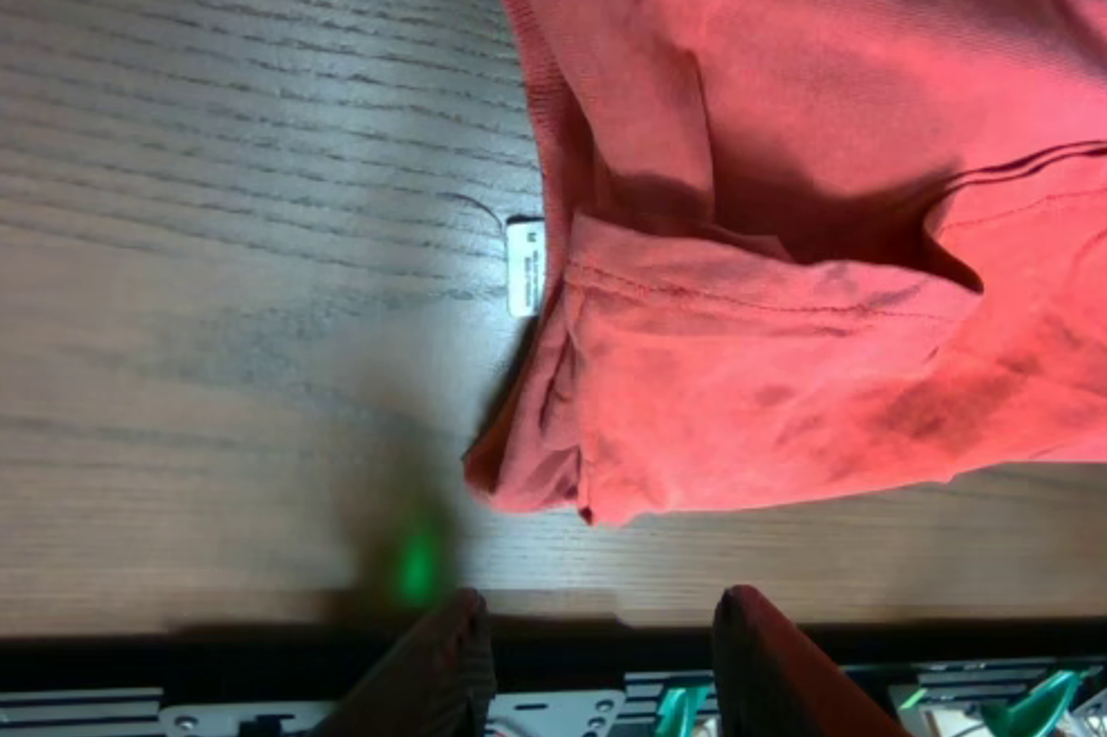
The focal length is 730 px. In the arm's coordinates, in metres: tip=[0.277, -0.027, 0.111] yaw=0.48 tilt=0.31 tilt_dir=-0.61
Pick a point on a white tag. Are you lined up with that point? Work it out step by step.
White tag: at (525, 229)
Where the gripper would land: (532, 184)
Gap right in the image ≈ -0.003 m
Gap up in the image ≈ -0.015 m
Image right, in the arm's axes = (cos(yaw), sin(yaw)) = (cos(0.48), sin(0.48)) = (0.887, 0.462)
Image up, in the arm's axes = (-sin(yaw), cos(yaw)) = (-0.462, 0.887)
Move = gap right × image right + gap up × image up = -0.003 × (0.887, 0.462) + (-0.015) × (-0.462, 0.887) = (0.004, -0.015) m
New position = tip + move = (0.277, -0.027) + (0.004, -0.015) = (0.281, -0.042) m
Distance to move = √(0.004² + (-0.015)²) = 0.016 m
Lined up (within 0.02 m)? 0.016 < 0.02, so yes
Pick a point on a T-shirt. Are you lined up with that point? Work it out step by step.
T-shirt: at (928, 196)
Where the gripper would land: (532, 184)
Gap right in the image ≈ 0.101 m
Gap up in the image ≈ -0.003 m
Image right, in the arm's axes = (cos(yaw), sin(yaw)) = (cos(0.48), sin(0.48)) = (0.887, 0.462)
Image up, in the arm's axes = (-sin(yaw), cos(yaw)) = (-0.462, 0.887)
Move = gap right × image right + gap up × image up = 0.101 × (0.887, 0.462) + (-0.003) × (-0.462, 0.887) = (0.091, 0.044) m
New position = tip + move = (0.277, -0.027) + (0.091, 0.044) = (0.368, 0.017) m
Distance to move = √(0.091² + 0.044²) = 0.101 m
Lined up (within 0.02 m)? 0.101 ≥ 0.02, so no
